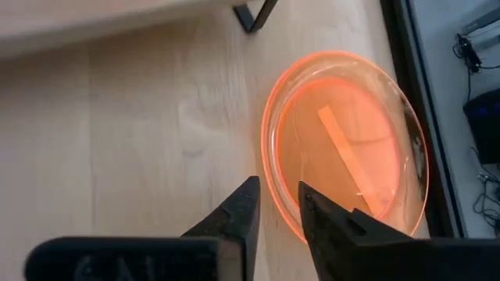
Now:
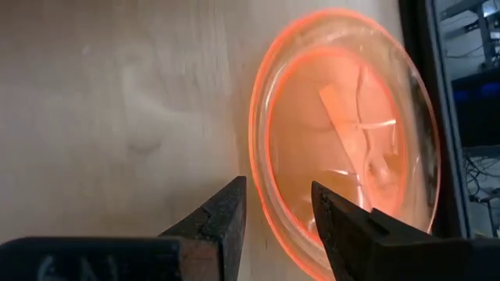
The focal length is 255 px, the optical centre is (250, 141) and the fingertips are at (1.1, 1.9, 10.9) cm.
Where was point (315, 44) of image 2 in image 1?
[311, 77]
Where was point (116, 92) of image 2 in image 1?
[175, 118]
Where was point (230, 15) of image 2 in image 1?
[248, 60]
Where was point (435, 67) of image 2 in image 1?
[420, 89]
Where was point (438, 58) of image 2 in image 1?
[423, 82]
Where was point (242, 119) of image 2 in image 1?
[257, 134]
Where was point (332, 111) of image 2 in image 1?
[326, 126]
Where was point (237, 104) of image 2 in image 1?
[253, 124]
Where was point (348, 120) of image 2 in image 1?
[340, 133]
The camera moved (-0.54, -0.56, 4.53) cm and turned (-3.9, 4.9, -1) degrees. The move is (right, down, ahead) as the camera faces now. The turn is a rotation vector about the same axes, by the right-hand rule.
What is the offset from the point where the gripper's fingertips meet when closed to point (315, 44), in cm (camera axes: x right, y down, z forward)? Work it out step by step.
Same point in image 1: (311, 77)
Lens distortion: small
With the camera's turn undone = (311, 77) rotated by (3.9, -4.9, 1) degrees = (291, 60)
Shift in x = 291 − 315 = -24 px
Pixels from centre = 291 − 250 = 41 px
Depth = (focal length × move right − pixels from centre × move ahead) ÷ shift = (255 × (-0.54) − 41 × 4.53) ÷ (-24) = (-137.7 − 185.73) ÷ (-24) = -323.43 ÷ (-24) = 13.5 cm
Right of the camera = (x − centre x) × depth ÷ focal length = (315 − 250) × 13.5 ÷ 255 = 3.4 cm
Down from the camera = (y − centre y) × depth ÷ focal length = (44 − 141) × 13.5 ÷ 255 = -5.1 cm
From the fingertips = (right, down, depth) − fingertips = (3.4, -5.1, 13.5) − (1.1, 1.9, 10.9) = (2.3, -7.0, 2.6) cm
Between the fingers? no
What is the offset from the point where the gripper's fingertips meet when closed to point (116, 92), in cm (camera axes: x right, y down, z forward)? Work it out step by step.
Same point in image 1: (175, 118)
Lens distortion: small
With the camera's turn undone = (175, 118) rotated by (3.9, -4.9, 1) degrees = (150, 98)
Shift in x = 150 − 116 = 34 px
Pixels from centre = 150 − 250 = -100 px
Depth = (focal length × move right − pixels from centre × move ahead) ÷ shift = (255 × (-0.54) − (-100) × 4.53) ÷ 34 = (-137.7 − (-453)) ÷ 34 = 315.3 ÷ 34 = 9.3 cm
Right of the camera = (x − centre x) × depth ÷ focal length = (116 − 250) × 9.3 ÷ 255 = -4.9 cm
Down from the camera = (y − centre y) × depth ÷ focal length = (92 − 141) × 9.3 ÷ 255 = -1.8 cm
From the fingertips = (right, down, depth) − fingertips = (-4.9, -1.8, 9.3) − (1.1, 1.9, 10.9) = (-6.0, -3.7, -1.6) cm
Between the fingers? no
